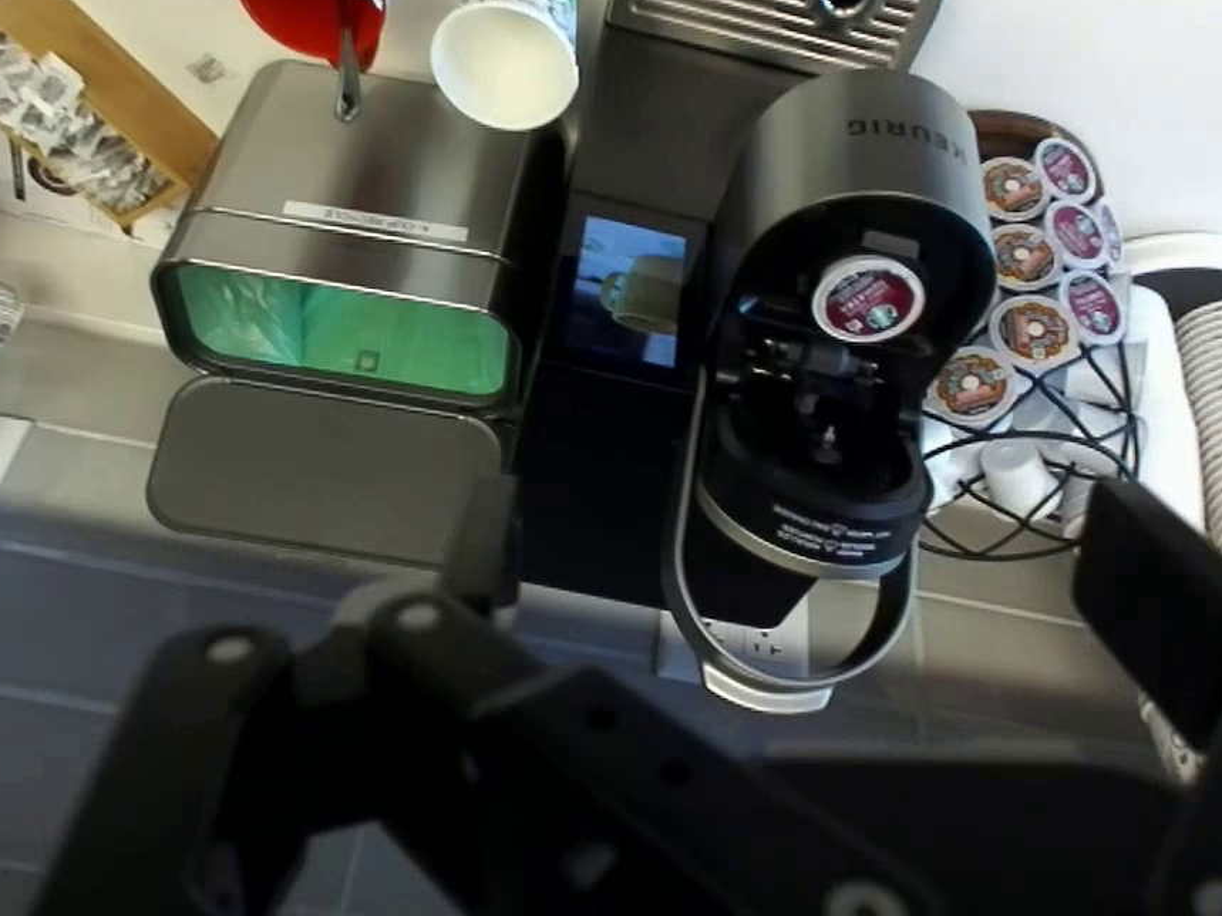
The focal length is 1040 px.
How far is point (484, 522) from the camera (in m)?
0.137
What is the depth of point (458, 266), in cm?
65.8
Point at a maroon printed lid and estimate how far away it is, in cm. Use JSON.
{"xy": [1076, 231], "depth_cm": 66.9}
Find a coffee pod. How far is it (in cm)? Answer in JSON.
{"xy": [1063, 164], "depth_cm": 70.4}
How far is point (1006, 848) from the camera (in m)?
0.085
